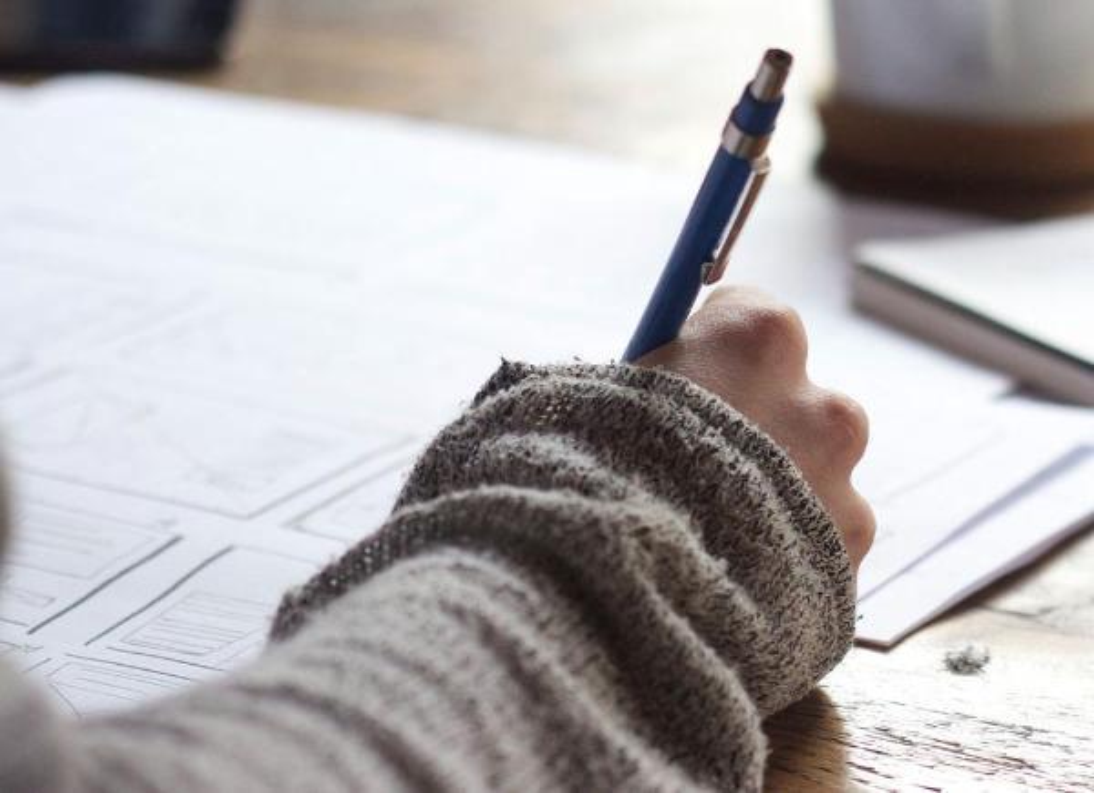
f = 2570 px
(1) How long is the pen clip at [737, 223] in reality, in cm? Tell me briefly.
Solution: 3.8 cm end to end.
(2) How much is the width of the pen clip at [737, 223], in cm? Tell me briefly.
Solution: 0.3 cm or so.
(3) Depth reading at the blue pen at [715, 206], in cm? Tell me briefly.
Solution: Around 69.6 cm.
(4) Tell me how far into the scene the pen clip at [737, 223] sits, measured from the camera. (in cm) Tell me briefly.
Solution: It's roughly 70.3 cm from the lens.
